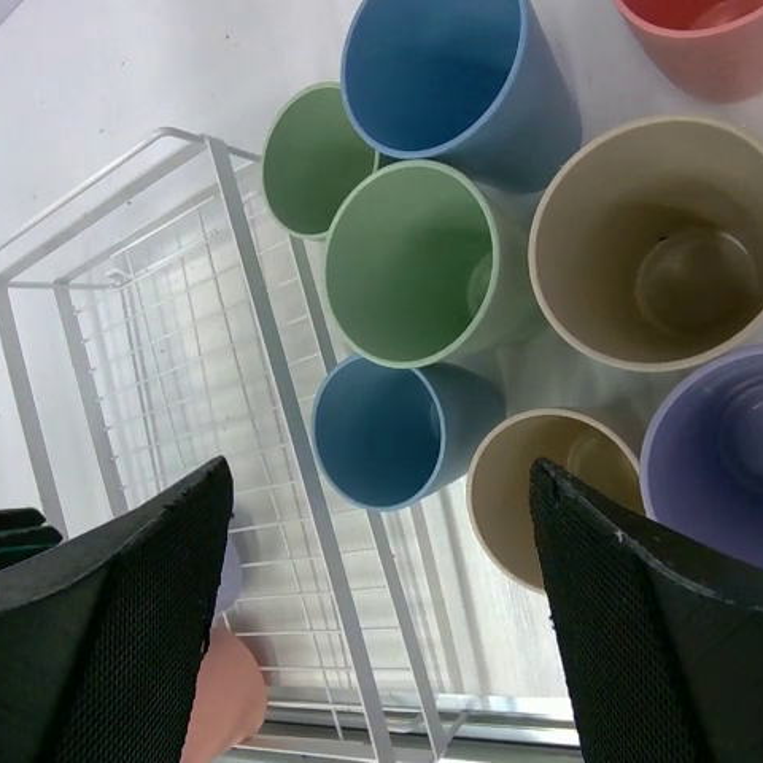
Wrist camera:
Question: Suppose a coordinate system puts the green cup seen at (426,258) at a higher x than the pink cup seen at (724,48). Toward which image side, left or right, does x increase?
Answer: left

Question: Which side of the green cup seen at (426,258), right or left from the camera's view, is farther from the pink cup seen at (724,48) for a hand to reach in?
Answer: left

